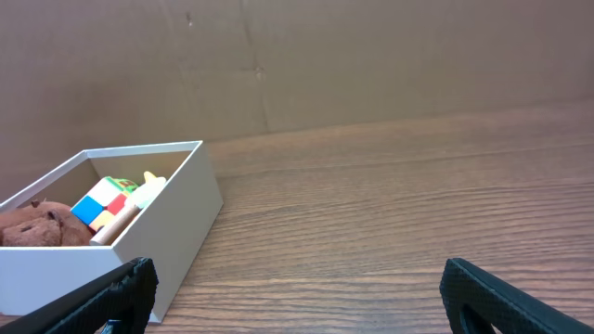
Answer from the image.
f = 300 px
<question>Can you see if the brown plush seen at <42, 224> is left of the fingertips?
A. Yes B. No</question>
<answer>A. Yes</answer>
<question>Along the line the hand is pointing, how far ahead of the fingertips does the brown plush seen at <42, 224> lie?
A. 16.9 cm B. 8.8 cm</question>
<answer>A. 16.9 cm</answer>
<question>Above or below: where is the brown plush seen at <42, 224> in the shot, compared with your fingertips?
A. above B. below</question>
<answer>A. above</answer>
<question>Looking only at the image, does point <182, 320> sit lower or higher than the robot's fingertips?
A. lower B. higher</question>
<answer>A. lower</answer>
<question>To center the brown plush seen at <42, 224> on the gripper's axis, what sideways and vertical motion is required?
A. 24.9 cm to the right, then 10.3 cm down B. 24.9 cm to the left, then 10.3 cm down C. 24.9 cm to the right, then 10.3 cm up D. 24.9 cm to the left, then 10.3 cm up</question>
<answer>B. 24.9 cm to the left, then 10.3 cm down</answer>
